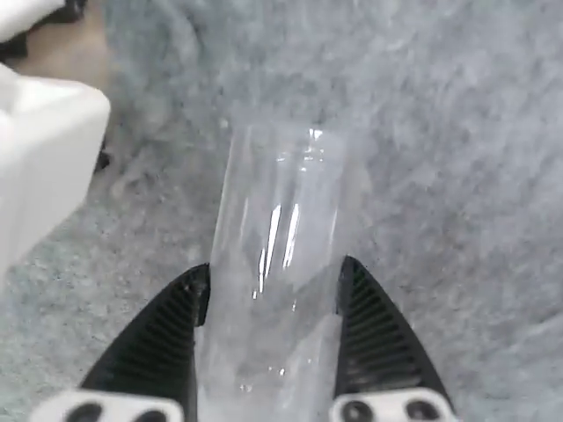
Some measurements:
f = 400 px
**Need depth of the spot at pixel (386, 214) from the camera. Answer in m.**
0.167

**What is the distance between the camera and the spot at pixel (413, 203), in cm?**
16.4

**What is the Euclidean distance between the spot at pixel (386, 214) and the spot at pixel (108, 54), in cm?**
12.2

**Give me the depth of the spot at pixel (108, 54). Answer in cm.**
14.1

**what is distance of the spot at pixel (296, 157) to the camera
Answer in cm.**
13.9

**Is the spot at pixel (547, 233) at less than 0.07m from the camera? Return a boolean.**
false

